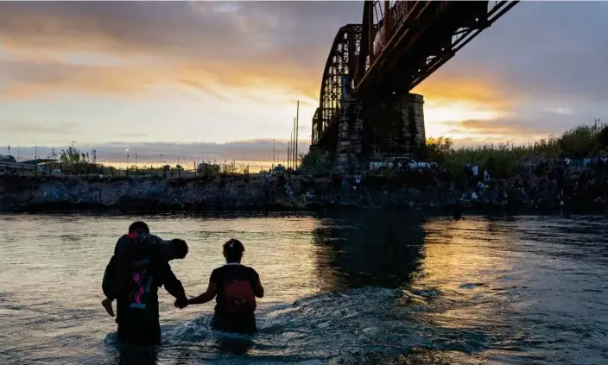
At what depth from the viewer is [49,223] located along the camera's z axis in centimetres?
2578

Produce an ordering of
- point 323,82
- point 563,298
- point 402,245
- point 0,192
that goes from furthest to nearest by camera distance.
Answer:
point 323,82
point 0,192
point 402,245
point 563,298

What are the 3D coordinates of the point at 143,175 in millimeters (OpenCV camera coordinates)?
(-10432, -450, 39156)

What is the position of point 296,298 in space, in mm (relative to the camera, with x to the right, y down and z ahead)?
(-127, 1997, 10375)

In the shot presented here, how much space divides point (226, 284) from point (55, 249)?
11081 millimetres

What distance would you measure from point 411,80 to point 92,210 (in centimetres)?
2078

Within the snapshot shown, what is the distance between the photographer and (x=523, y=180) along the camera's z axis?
35.1 meters

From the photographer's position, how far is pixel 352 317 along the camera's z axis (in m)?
8.98

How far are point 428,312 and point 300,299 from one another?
218cm

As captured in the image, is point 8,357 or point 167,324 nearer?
point 8,357

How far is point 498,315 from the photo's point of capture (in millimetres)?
9070

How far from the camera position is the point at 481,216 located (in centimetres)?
3025

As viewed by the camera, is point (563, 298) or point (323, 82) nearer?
point (563, 298)

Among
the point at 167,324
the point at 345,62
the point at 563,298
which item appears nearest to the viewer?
the point at 167,324

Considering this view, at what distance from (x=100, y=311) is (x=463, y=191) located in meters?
28.8

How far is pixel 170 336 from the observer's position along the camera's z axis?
25.8ft

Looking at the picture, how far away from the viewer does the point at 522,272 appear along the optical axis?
13.0 m

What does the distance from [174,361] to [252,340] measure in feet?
3.97

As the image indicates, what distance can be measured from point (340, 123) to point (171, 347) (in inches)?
1422

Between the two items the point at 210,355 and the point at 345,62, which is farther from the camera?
the point at 345,62

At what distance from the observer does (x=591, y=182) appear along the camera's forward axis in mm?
34719

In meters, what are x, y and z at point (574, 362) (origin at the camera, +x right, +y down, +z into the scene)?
(3.07, 2.05, 6.82)

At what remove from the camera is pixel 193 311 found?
31.0ft
